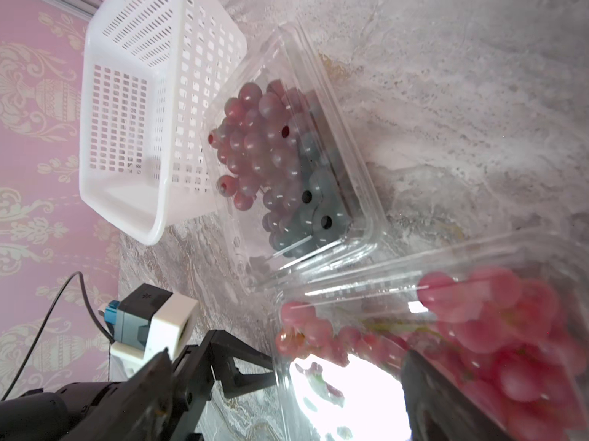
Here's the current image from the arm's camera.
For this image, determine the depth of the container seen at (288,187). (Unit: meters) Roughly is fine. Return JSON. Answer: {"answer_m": 0.18}
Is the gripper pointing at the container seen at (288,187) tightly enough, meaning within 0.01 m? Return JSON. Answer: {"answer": false}
